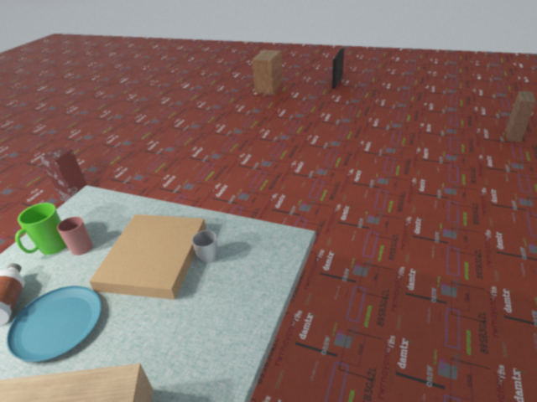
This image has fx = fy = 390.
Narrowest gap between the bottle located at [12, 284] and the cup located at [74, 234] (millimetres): 106
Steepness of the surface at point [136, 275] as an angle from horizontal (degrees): 0
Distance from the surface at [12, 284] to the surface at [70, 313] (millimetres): 150
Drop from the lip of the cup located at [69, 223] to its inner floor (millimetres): 81
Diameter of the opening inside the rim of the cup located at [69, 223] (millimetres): 56
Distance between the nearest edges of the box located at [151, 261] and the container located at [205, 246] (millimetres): 7
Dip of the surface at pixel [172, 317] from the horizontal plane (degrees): 0
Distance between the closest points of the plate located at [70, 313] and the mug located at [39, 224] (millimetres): 143
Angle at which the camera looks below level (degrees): 37
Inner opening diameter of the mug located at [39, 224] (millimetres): 78
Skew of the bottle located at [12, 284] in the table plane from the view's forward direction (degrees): 6
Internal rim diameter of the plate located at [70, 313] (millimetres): 181
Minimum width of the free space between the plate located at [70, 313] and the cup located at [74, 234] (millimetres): 115
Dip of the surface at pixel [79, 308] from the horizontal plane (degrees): 0
